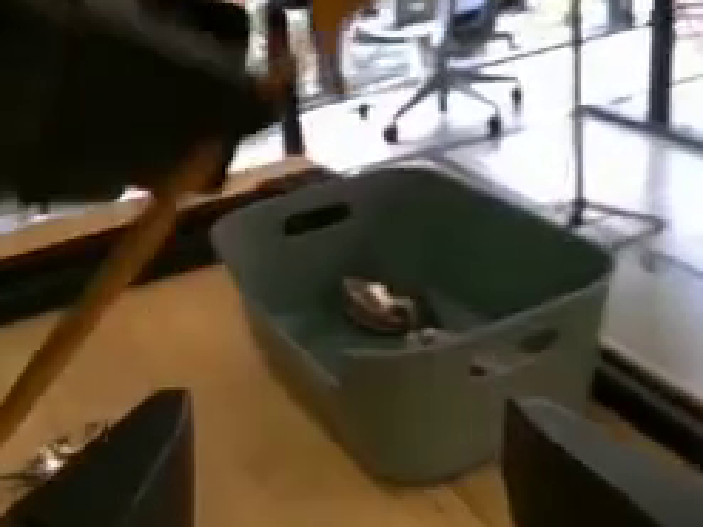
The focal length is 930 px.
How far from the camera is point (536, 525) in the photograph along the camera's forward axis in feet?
0.311

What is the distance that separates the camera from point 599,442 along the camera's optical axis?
0.092m

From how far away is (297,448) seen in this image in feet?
1.498

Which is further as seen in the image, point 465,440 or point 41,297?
point 41,297

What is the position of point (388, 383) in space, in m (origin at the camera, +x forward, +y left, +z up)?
(0.387, -0.015, -0.050)

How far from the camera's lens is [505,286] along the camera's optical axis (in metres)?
0.516

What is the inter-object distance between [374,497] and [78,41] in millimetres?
304

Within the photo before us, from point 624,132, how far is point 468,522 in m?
3.347

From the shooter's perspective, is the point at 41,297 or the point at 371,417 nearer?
the point at 371,417

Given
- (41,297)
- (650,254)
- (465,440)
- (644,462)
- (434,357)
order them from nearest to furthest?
(644,462) < (434,357) < (465,440) < (41,297) < (650,254)

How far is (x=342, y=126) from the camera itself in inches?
146.44

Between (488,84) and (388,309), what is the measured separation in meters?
3.373

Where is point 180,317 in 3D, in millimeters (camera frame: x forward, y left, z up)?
(600, 113, -36)

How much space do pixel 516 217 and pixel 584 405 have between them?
4.12 inches

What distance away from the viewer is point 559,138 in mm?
3525

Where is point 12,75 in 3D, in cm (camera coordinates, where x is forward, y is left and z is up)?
(16.2, 6.1, 3.4)

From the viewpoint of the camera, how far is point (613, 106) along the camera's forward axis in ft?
12.121

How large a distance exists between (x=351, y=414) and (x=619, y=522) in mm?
338

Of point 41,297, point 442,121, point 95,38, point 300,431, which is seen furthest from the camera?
point 442,121

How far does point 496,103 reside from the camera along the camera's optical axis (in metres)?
3.797

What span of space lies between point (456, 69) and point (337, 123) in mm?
526

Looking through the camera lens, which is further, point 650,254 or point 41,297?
point 650,254

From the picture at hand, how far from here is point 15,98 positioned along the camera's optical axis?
162mm
